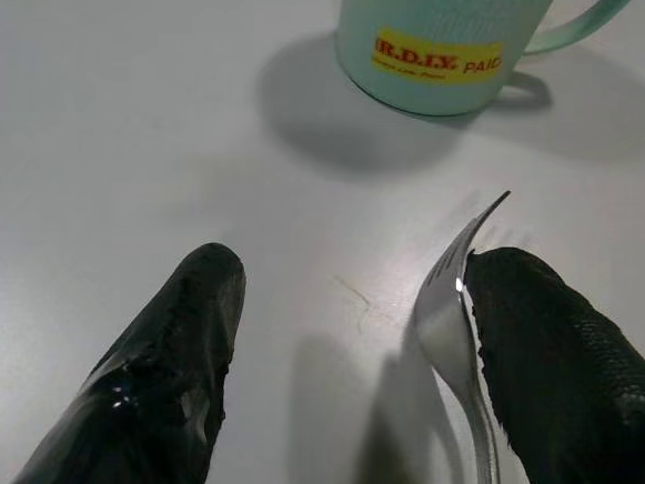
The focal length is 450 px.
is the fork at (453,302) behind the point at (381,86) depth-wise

No.

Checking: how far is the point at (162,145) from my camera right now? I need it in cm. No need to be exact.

Roughly 16 cm.

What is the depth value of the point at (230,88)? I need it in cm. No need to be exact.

Roughly 17 cm.

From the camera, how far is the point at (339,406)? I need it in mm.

Roughly 123 mm.

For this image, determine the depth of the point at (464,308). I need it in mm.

Roughly 112 mm.

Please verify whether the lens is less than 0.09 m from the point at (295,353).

No.

